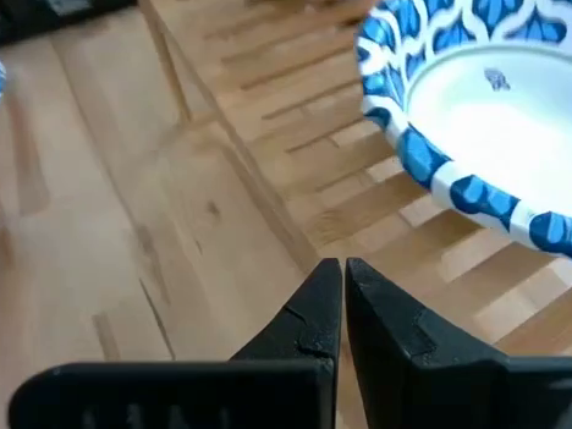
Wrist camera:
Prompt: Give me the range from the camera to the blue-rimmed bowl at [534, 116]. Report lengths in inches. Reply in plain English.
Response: The scene depth at the blue-rimmed bowl at [534, 116] is 8 inches.

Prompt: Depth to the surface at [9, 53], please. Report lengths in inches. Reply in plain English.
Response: The photo places the surface at [9, 53] at a depth of 21 inches.

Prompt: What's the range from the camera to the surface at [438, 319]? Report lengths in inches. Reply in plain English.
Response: The distance from the camera to the surface at [438, 319] comes out to 3 inches.

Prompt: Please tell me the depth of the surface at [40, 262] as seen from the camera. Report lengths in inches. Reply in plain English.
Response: The photo places the surface at [40, 262] at a depth of 14 inches.

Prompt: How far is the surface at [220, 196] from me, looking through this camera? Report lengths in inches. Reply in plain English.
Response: The camera sees the surface at [220, 196] at a depth of 15 inches.

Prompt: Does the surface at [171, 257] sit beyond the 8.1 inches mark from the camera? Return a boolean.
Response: True

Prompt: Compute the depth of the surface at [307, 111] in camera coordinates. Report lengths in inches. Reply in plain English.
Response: The distance between the lens and the surface at [307, 111] is 8 inches.

